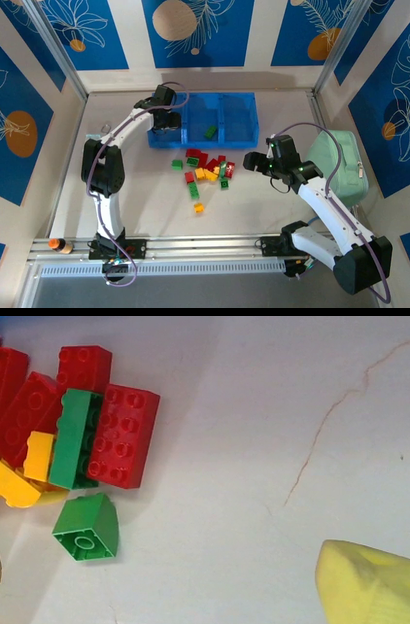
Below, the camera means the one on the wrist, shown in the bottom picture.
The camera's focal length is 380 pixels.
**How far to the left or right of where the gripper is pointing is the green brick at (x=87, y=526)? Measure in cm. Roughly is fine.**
4 centimeters left

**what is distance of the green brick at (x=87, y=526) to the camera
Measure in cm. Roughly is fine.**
approximately 23 centimeters

